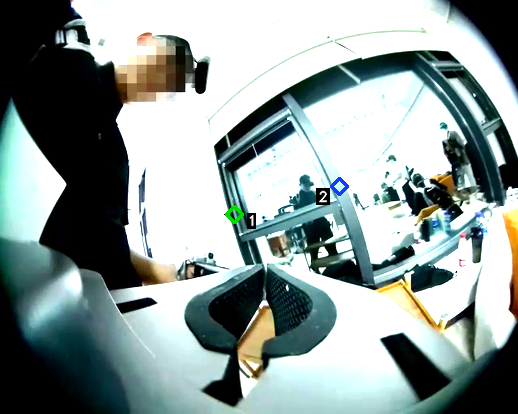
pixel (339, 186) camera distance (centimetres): 67
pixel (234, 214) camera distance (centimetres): 112
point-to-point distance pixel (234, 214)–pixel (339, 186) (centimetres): 88
